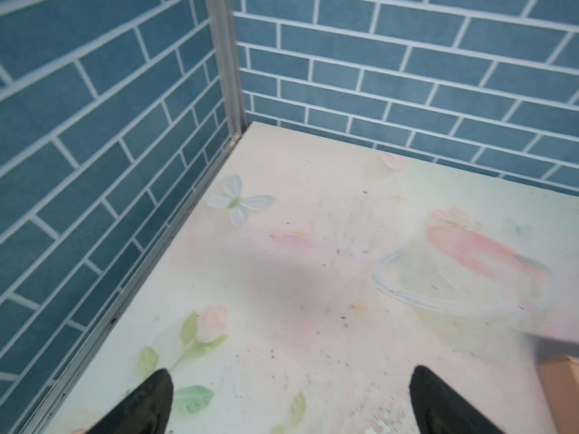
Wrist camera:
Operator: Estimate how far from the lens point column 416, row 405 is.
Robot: 7.8 centimeters, roughly.
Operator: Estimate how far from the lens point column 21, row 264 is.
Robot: 23.7 centimeters, roughly.
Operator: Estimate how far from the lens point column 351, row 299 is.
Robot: 32.9 centimeters, roughly.
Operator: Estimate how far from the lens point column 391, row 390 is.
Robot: 26.6 centimeters, roughly.
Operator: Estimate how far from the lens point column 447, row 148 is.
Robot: 49.4 centimeters, roughly.
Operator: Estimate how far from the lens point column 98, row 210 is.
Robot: 30.9 centimeters, roughly.
